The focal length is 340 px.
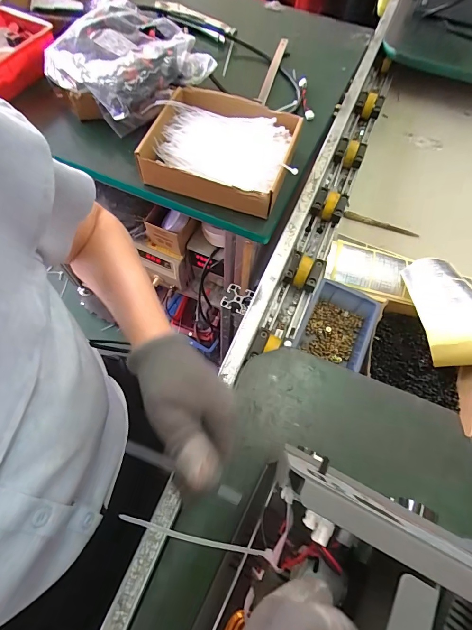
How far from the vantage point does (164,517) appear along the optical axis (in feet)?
1.123

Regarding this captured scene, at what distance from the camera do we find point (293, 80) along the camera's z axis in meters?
0.659

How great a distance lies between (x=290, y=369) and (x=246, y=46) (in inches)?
27.36

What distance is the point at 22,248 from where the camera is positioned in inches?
8.93

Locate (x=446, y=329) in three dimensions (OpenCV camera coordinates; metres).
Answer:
(0.275, 0.019, 0.440)

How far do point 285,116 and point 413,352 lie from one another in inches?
16.60

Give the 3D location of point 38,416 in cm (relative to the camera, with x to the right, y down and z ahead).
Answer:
(-13.0, 6.7, 22.2)

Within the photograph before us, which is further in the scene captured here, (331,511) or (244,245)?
(244,245)

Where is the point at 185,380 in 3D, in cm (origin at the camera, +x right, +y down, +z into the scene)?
(-3.7, 4.8, 24.9)

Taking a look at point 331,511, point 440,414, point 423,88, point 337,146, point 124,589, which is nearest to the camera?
point 331,511

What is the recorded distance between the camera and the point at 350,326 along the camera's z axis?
52.5cm

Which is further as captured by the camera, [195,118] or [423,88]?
[423,88]

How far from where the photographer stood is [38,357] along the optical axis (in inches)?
8.79

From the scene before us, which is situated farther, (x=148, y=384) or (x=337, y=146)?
(x=337, y=146)

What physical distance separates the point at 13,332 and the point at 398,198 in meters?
0.853

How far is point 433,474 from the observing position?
0.372m

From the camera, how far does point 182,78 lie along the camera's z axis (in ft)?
1.881

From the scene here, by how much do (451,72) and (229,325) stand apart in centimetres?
79.1

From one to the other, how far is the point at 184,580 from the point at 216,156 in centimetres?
53.8

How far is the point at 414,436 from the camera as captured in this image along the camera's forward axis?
1.253ft

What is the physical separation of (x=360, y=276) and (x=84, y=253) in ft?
1.419

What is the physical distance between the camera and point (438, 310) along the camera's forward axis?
0.461 m

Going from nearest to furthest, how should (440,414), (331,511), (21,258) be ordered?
(331,511) → (21,258) → (440,414)
